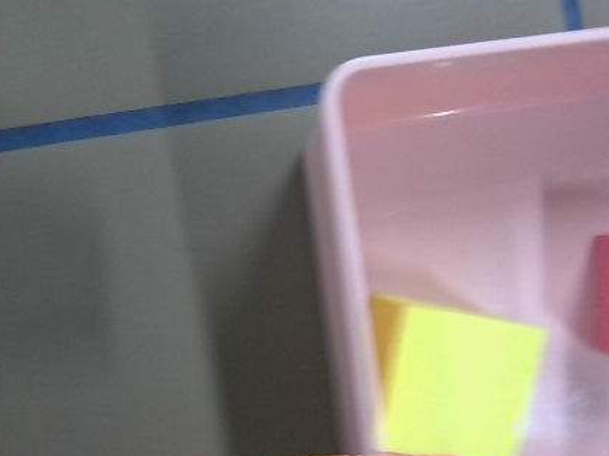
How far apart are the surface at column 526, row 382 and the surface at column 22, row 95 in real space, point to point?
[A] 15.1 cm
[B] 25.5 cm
[B] 25.5 cm
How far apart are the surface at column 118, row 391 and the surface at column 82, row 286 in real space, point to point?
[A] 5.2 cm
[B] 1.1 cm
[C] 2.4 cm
[A] 5.2 cm
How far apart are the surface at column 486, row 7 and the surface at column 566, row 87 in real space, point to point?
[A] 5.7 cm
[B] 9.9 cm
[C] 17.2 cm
[A] 5.7 cm
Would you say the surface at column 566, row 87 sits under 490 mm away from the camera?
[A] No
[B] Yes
[B] Yes
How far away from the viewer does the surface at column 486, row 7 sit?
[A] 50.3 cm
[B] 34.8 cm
[B] 34.8 cm
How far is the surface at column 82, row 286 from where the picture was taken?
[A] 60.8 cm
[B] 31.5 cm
[B] 31.5 cm
